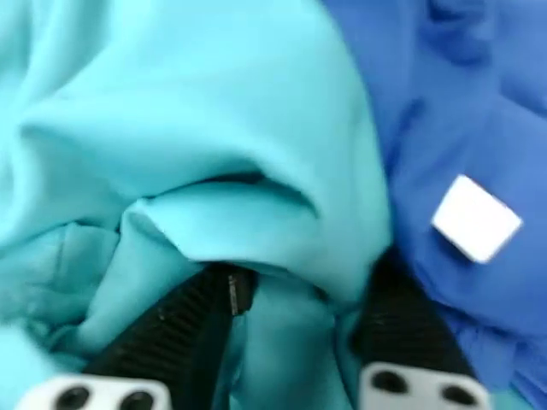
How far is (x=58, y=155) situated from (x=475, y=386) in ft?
0.379

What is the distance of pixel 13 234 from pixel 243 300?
0.070 metres

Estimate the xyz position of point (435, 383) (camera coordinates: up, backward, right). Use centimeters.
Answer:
(-3.5, -7.5, 3.3)

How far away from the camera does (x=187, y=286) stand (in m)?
0.109

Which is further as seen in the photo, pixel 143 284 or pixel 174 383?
pixel 143 284

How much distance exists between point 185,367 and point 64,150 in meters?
0.069

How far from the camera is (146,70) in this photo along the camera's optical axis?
4.28 inches

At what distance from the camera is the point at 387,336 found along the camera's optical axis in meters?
0.088

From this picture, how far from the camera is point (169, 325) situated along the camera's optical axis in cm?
9.4

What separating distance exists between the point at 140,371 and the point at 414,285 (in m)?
0.075

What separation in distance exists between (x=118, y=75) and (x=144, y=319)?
6.6 centimetres

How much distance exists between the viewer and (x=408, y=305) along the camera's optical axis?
0.100 meters

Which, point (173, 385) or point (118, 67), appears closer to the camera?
point (173, 385)

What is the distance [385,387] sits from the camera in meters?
0.076

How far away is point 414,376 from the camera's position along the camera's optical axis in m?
0.076

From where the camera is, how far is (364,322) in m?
0.092

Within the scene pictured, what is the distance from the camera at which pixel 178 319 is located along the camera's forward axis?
0.096 meters

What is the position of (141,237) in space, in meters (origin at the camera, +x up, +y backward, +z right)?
(-0.011, -0.120, -0.038)

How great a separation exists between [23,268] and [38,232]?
0.038 feet

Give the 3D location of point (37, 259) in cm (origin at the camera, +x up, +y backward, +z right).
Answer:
(-1.8, -11.7, -6.8)
